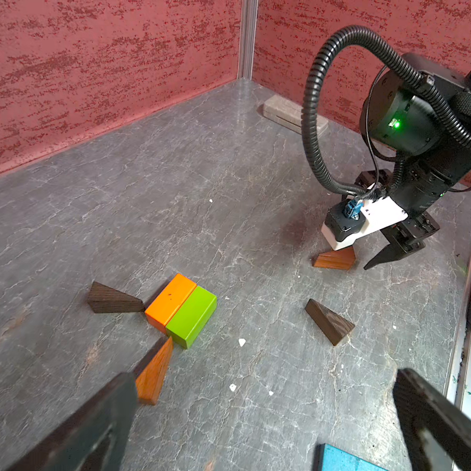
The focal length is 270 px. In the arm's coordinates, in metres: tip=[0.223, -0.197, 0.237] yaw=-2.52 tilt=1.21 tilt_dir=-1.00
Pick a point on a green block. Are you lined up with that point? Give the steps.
Green block: pixel (185, 326)
Going straight down, the gripper lands at: (235, 451)
Gap right in the image ≈ -0.066 m
Gap up in the image ≈ 0.104 m
Image right, in the arm's axes = (cos(yaw), sin(yaw)) = (cos(-2.52), sin(-2.52)) = (-0.813, -0.582)
Image up, in the arm's axes = (-sin(yaw), cos(yaw)) = (0.582, -0.813)
Move = gap right · image right + gap up · image up = -0.066 · (-0.813, -0.582) + 0.104 · (0.582, -0.813) = (0.114, -0.046) m
New position = tip + move = (0.223, -0.197) + (0.114, -0.046) = (0.337, -0.243) m
Length of the move = √(0.114² + (-0.046)²) = 0.123 m
Lined up (within 0.02 m)? 0.123 ≥ 0.02, so no
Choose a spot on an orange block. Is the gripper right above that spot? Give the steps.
Orange block: pixel (162, 309)
Going straight down, the gripper lands at: (235, 451)
Gap right in the image ≈ -0.096 m
Gap up in the image ≈ 0.120 m
Image right, in the arm's axes = (cos(yaw), sin(yaw)) = (cos(-2.52), sin(-2.52)) = (-0.813, -0.582)
Image up, in the arm's axes = (-sin(yaw), cos(yaw)) = (0.582, -0.813)
Move = gap right · image right + gap up · image up = -0.096 · (-0.813, -0.582) + 0.120 · (0.582, -0.813) = (0.148, -0.042) m
New position = tip + move = (0.223, -0.197) + (0.148, -0.042) = (0.371, -0.239) m
Length of the move = √(0.148² + (-0.042)²) = 0.154 m
Lined up (within 0.02 m)? 0.154 ≥ 0.02, so no
